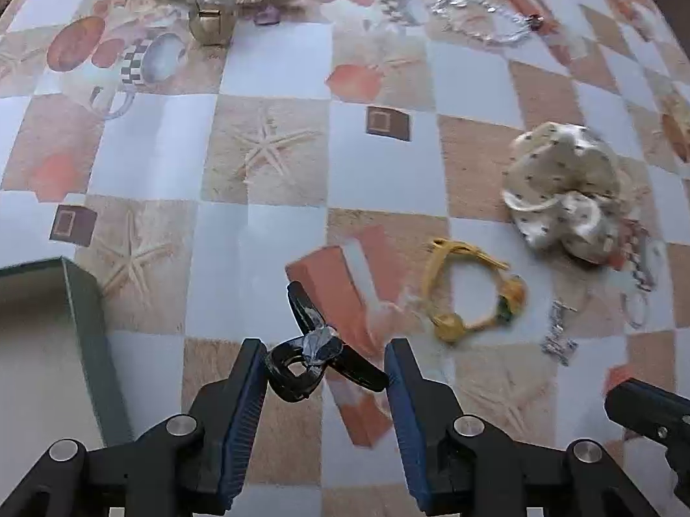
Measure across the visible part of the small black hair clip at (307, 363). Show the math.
Actual size ≈ 2.6 cm
Opposite edges: (276, 393), (338, 335)
Size in the image = √((338 - 276)² + (393 - 335)²) = 85 px
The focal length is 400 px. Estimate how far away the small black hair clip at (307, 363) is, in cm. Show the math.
Distance = focal length · actual size / size in the image = 400 · 2.6 / 85 = 12.2 cm
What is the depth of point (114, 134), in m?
0.192
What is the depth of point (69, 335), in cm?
15.7
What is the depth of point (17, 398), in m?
0.142
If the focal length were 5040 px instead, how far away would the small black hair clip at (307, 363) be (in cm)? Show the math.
Distance = focal length · actual size / size in the image = 5040 · 2.6 / 85 = 154.2 cm
